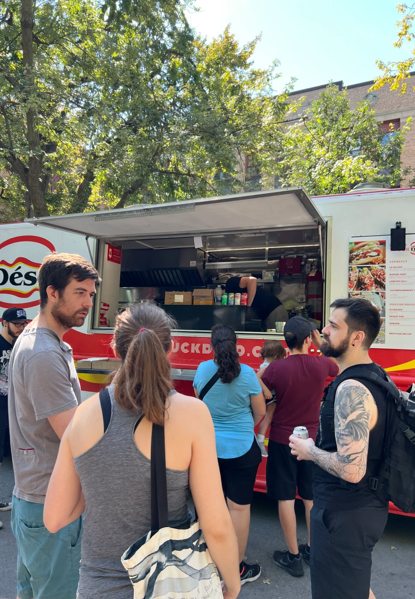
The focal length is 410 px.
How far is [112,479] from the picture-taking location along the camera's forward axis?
1230 millimetres

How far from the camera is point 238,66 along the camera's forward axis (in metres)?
13.1

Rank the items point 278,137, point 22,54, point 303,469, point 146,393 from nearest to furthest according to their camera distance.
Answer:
1. point 146,393
2. point 303,469
3. point 22,54
4. point 278,137

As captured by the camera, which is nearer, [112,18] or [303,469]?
[303,469]

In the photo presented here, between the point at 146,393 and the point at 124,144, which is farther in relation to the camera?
the point at 124,144

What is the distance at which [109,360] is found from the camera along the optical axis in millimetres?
4543

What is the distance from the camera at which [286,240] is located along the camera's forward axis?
17.8ft

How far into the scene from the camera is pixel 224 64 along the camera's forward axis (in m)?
12.7

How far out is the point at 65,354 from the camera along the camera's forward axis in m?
1.86

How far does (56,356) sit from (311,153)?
579 inches

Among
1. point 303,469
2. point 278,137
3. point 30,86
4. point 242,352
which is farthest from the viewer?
point 278,137

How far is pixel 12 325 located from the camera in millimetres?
4207

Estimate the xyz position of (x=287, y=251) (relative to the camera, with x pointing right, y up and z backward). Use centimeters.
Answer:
(118, 72, -607)

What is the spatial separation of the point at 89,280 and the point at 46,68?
8.36m

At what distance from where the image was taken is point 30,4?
30.2 feet

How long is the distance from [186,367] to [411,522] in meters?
2.70

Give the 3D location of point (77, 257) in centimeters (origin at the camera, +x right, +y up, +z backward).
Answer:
(-64, 21, -202)

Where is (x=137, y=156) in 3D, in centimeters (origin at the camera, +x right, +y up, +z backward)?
(-181, 370, -1056)

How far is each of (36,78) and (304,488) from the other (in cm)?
924

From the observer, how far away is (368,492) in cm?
184

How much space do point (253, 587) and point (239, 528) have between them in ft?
1.49

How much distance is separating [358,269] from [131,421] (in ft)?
10.2

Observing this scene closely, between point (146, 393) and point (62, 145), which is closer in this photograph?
point (146, 393)
